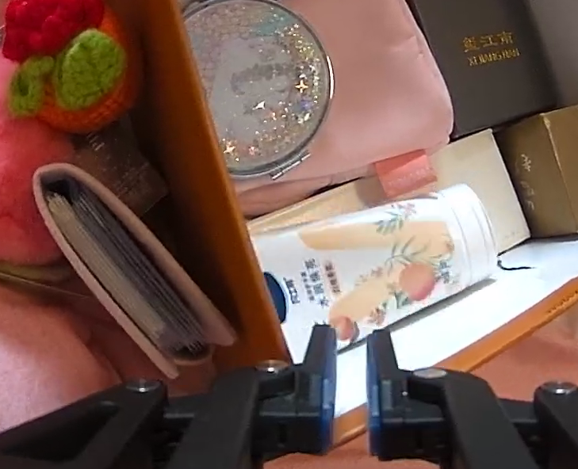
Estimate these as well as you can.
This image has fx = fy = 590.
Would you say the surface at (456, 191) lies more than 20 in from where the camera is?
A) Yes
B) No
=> B
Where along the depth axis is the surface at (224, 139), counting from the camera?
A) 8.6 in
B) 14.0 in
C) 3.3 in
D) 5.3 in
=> A
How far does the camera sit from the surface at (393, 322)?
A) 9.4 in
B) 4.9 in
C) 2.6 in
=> A
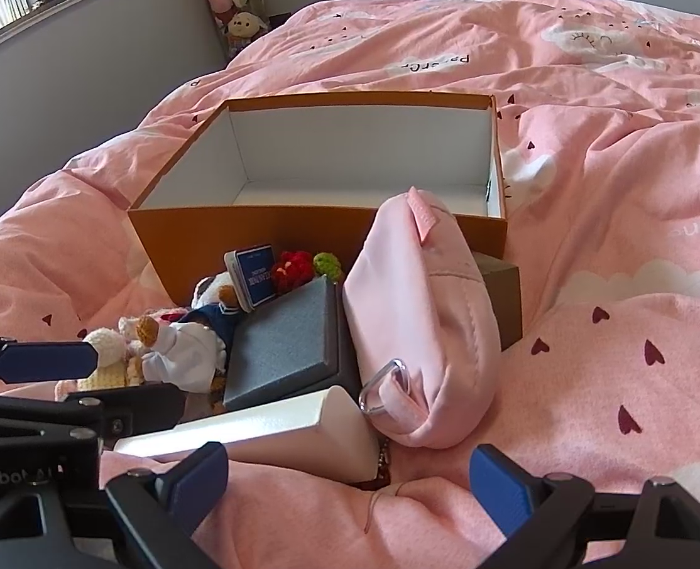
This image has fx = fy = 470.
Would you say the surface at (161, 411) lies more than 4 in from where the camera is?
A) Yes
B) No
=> A
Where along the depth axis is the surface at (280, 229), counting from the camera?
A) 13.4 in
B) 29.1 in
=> A
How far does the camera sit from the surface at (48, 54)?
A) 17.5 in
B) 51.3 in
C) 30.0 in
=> B
